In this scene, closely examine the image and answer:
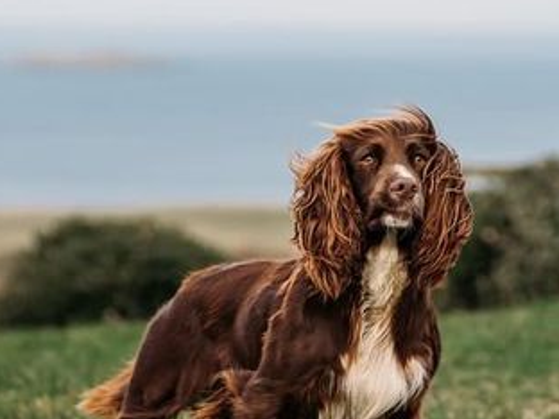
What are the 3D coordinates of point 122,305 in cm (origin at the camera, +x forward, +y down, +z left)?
(1645, 95, 156)

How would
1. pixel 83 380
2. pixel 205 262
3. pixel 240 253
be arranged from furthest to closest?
pixel 240 253 > pixel 205 262 > pixel 83 380

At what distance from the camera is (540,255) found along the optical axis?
17021 millimetres

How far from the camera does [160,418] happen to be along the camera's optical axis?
7036 millimetres

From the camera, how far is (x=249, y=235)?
27.4m

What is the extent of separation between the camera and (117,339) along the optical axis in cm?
1307

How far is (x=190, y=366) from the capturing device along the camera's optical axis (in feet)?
22.8

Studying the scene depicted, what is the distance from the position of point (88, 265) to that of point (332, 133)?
1041cm

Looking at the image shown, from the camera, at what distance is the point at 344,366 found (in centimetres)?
634

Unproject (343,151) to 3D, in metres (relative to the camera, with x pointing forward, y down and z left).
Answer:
(6.27, -0.22, -0.24)

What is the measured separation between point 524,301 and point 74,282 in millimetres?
4675

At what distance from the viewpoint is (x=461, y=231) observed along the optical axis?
6.29 meters

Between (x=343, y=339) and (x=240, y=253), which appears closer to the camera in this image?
(x=343, y=339)

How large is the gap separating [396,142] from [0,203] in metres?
45.1

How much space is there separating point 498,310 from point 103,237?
13.5 feet

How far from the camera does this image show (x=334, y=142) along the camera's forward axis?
628 cm

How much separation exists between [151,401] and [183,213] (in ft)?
84.2

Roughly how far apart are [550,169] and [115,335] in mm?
6481

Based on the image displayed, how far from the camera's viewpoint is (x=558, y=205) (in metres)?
17.3

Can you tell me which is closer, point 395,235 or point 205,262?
point 395,235

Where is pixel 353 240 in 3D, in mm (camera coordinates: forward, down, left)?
(6200, 119, -282)

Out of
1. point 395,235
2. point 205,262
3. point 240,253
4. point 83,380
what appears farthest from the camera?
point 240,253
